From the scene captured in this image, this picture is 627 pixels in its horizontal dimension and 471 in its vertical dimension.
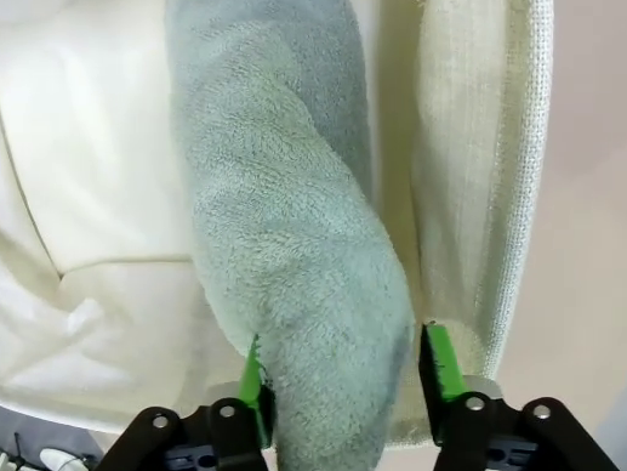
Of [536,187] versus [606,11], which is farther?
[606,11]

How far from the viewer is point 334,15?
18.0 cm

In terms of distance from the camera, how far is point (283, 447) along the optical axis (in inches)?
4.29

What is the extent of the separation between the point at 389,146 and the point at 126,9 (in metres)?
0.163

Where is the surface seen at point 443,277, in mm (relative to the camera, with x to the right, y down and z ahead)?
(51, 17, 168)

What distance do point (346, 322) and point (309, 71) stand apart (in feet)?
0.349

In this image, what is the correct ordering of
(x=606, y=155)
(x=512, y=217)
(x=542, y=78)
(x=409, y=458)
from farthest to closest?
1. (x=409, y=458)
2. (x=606, y=155)
3. (x=512, y=217)
4. (x=542, y=78)

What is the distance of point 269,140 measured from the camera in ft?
0.479

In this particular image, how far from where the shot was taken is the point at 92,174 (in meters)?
0.247

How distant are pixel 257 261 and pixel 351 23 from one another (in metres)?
0.125

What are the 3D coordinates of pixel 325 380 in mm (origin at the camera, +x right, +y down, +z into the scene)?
(3, 39, 114)

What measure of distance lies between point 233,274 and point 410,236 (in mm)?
155

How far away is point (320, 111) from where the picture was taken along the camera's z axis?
0.177 meters

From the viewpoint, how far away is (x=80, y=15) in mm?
194

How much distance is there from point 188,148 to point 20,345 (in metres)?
0.186

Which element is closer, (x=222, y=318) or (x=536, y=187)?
(x=536, y=187)

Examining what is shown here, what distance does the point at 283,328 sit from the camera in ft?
0.403

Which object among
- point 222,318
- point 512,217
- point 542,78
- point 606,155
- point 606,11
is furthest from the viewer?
point 606,155

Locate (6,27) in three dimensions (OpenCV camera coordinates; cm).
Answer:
(-18.3, -12.1, 19.2)

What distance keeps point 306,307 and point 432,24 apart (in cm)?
9.6

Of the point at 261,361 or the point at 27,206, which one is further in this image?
the point at 27,206

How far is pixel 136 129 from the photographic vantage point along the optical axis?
0.233m

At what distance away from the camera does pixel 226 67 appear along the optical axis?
160mm
